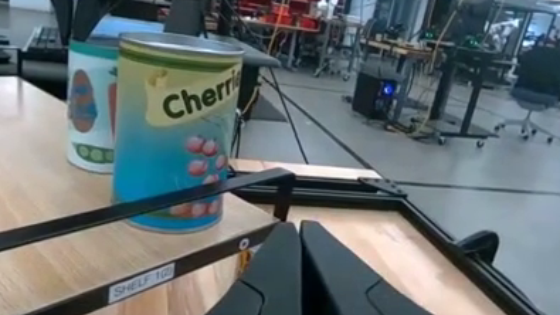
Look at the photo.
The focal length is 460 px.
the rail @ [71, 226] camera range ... 0.17 m
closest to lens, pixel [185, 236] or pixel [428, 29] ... pixel [185, 236]
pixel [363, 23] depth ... 5.28 m
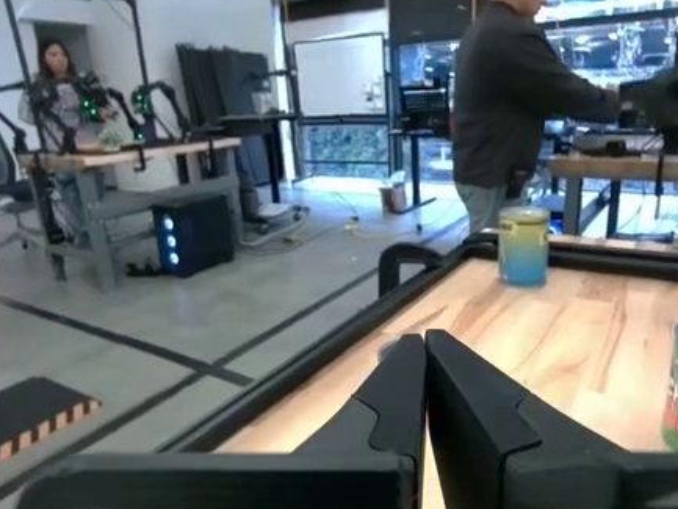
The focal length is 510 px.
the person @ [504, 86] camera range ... 1.45 m
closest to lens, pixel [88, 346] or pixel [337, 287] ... pixel [88, 346]
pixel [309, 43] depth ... 5.54 m
